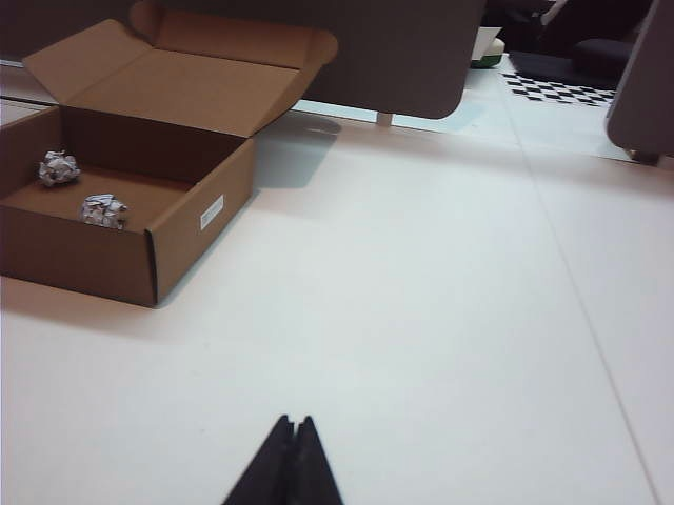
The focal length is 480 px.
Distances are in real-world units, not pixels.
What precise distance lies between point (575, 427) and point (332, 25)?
54.9cm

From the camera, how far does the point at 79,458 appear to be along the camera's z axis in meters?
0.241

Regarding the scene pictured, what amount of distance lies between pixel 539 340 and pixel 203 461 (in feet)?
0.804

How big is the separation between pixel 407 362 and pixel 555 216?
301mm

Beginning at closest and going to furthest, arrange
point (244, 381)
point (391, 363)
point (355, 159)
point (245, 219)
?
point (244, 381), point (391, 363), point (245, 219), point (355, 159)

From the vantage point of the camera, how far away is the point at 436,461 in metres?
0.263

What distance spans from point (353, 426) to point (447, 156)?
1.464ft

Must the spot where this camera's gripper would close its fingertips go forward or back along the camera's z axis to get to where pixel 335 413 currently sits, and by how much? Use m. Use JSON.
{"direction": "forward", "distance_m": 0.185}

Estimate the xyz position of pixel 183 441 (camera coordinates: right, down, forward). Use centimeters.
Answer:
(-8.5, 10.1, 25.6)

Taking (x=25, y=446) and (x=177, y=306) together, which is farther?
(x=177, y=306)

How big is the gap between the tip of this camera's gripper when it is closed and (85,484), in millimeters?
192

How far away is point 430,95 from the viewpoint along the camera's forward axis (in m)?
0.663

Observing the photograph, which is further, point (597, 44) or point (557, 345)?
point (597, 44)

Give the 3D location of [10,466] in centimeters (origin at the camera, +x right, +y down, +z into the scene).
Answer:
(-16.3, 10.6, 23.3)

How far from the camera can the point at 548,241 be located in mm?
478

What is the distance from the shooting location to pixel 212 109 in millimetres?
495

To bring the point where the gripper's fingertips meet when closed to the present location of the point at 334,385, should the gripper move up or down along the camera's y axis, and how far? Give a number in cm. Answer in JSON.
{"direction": "down", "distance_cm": 4.7}

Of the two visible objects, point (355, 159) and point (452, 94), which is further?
point (452, 94)

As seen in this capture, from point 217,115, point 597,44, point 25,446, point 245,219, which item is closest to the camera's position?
point 25,446

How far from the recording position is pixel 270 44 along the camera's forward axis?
60.5 centimetres

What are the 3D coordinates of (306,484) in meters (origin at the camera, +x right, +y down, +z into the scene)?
(-0.006, 0.038, 0.078)

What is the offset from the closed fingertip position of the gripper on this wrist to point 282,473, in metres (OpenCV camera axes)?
(-0.001, 0.001, -0.013)

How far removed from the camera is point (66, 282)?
1.094 feet

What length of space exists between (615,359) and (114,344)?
34.5cm

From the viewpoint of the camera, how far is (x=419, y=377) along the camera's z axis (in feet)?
1.022

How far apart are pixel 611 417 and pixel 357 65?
525 millimetres

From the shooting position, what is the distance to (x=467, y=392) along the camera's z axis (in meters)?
0.305
